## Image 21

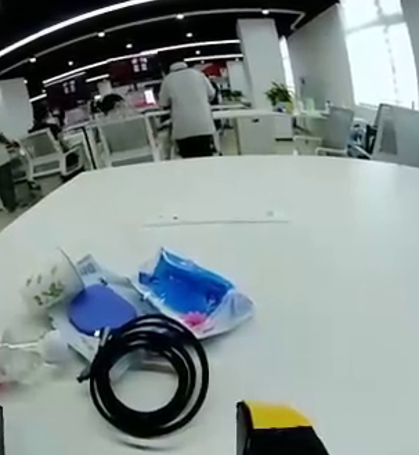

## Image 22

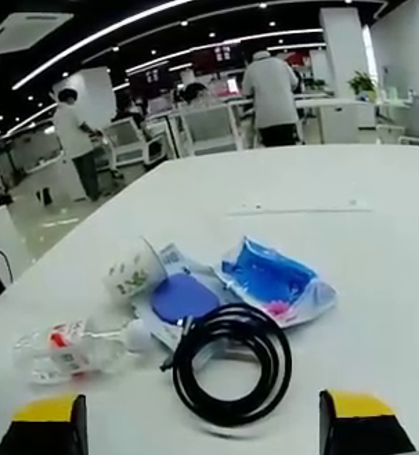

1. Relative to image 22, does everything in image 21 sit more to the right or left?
left
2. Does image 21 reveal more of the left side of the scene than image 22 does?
no
